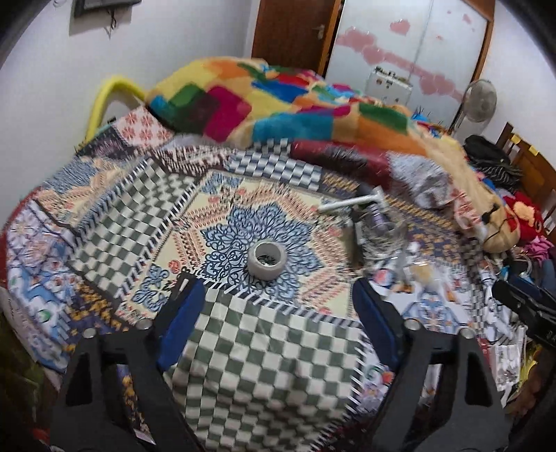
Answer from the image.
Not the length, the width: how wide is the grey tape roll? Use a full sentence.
Width-wise, the grey tape roll comes in at 3.6 centimeters.
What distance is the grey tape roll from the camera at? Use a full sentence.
The distance between the lens and the grey tape roll is 21.0 centimeters.
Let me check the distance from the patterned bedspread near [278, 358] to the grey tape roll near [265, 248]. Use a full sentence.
The estimated distance from the grey tape roll near [265, 248] to the patterned bedspread near [278, 358] is 10.6 centimeters.
